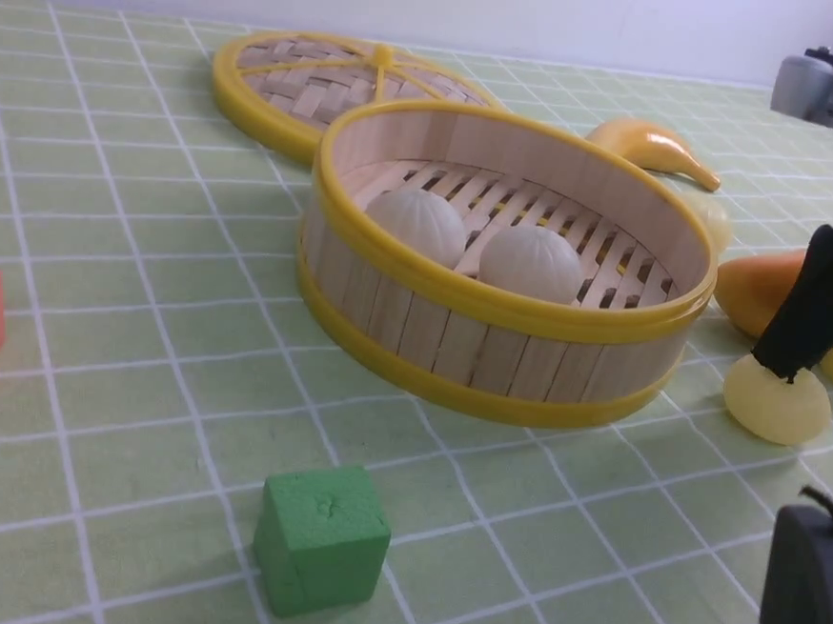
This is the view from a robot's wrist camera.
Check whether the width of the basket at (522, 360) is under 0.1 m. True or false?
false

